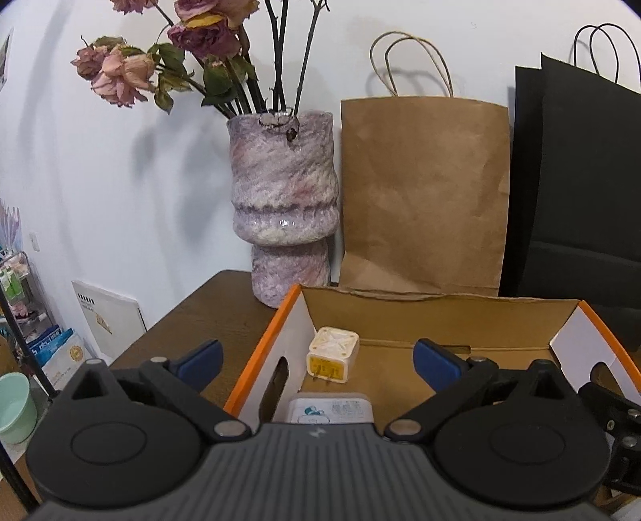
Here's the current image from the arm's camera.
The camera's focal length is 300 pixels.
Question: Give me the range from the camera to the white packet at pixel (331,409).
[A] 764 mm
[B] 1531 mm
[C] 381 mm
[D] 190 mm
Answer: [D]

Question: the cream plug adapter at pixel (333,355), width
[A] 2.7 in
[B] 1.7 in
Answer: [B]

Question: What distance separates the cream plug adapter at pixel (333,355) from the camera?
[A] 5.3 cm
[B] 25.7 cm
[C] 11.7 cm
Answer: [B]

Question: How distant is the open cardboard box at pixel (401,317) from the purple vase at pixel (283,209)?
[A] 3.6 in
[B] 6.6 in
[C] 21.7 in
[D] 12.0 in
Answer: [B]

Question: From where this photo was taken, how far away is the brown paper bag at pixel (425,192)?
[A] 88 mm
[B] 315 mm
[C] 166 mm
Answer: [B]

